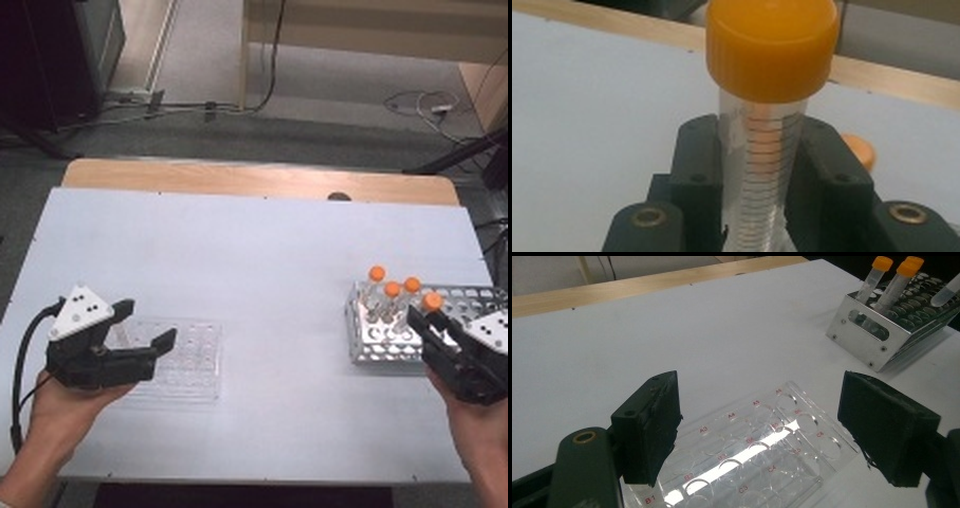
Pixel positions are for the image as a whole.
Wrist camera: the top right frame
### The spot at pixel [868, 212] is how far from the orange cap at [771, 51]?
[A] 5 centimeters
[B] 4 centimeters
[B] 4 centimeters

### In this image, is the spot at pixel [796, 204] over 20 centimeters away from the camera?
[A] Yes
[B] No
[B] No

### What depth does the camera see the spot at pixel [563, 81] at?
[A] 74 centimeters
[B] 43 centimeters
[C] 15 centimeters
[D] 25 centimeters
[B] 43 centimeters

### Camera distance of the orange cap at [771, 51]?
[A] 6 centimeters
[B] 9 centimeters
[A] 6 centimeters

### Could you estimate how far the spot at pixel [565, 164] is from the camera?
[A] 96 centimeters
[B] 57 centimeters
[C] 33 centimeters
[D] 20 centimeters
[C] 33 centimeters

